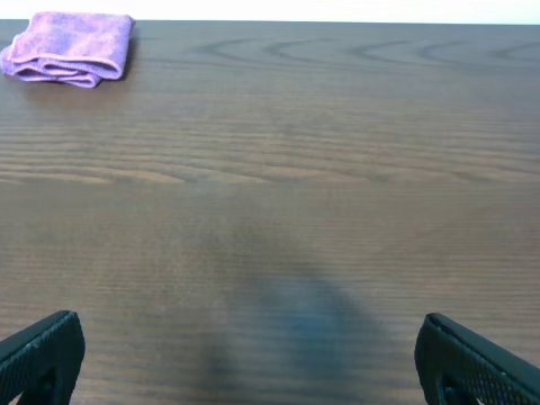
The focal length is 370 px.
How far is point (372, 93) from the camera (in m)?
0.414
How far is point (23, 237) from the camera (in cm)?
26.9
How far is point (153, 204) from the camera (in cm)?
29.4
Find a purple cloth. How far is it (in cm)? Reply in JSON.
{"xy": [68, 50], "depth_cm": 40.2}
